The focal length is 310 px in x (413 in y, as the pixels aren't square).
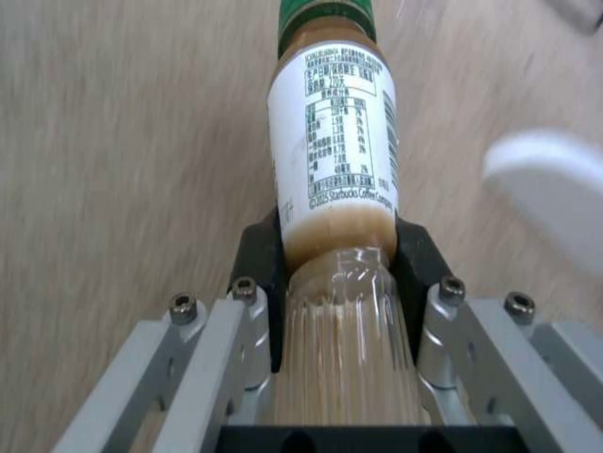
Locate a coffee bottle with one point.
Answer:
[336, 156]

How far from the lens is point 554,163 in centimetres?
20.6
